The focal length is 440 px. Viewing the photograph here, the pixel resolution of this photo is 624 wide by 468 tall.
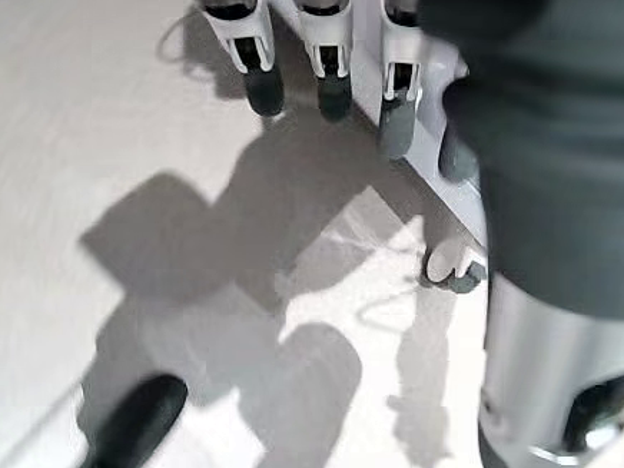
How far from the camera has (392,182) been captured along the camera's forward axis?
78.7cm

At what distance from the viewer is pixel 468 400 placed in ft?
2.585

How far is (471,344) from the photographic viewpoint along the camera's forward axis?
814mm

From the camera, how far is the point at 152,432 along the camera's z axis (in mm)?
557

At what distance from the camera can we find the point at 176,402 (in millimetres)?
583

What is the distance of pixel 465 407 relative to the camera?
78.2 cm
